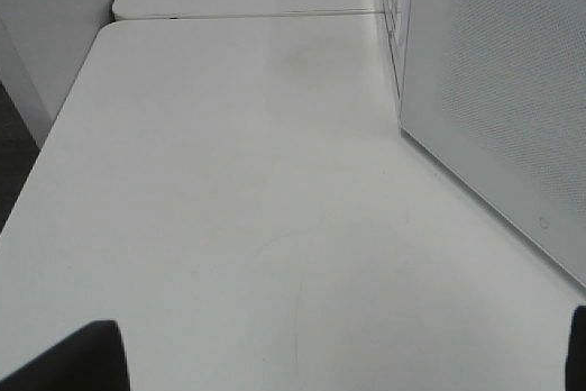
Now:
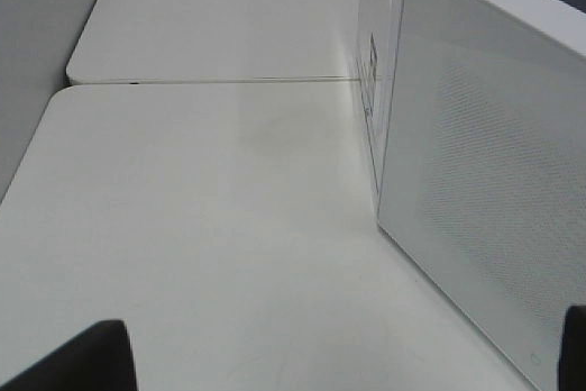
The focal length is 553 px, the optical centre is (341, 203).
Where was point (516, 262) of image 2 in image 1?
[525, 124]
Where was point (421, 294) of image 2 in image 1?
[440, 185]
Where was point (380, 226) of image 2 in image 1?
[401, 128]
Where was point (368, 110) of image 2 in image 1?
[392, 31]
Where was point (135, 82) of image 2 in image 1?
[174, 17]
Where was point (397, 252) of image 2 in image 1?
[418, 152]
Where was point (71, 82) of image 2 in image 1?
[116, 18]
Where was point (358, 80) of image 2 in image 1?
[383, 12]
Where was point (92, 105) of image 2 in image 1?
[136, 36]
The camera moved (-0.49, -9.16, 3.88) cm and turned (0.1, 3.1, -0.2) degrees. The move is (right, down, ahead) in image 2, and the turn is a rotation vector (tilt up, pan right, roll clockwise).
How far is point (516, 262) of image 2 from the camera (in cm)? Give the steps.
Same point in image 1: (525, 124)
Lens distortion: small
Corrected for the turn = (525, 124) rotated by (-0.1, -3.1, 0.2) degrees = (493, 127)
Shift in y = 127 - 262 = -135 px
Pixels from centre = 127 - 203 = -76 px
Depth = (focal length * move down - pixels from centre * move ahead) / shift = (553 * (-9.16) - (-76) * 3.88) / (-135) = (-5065.48 - (-294.88)) / (-135) = -4770.6 / (-135) = 35.3 cm
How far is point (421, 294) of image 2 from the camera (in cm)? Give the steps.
Same point in image 1: (440, 185)
Lens distortion: small
Corrected for the turn = (440, 185) rotated by (-0.1, -3.1, 0.2) degrees = (409, 186)
Shift in y = 186 - 294 = -108 px
Pixels from centre = 186 - 203 = -17 px
Depth = (focal length * move down - pixels from centre * move ahead) / shift = (553 * (-9.16) - (-17) * 3.88) / (-108) = (-5065.48 - (-65.96)) / (-108) = -4999.52 / (-108) = 46.3 cm
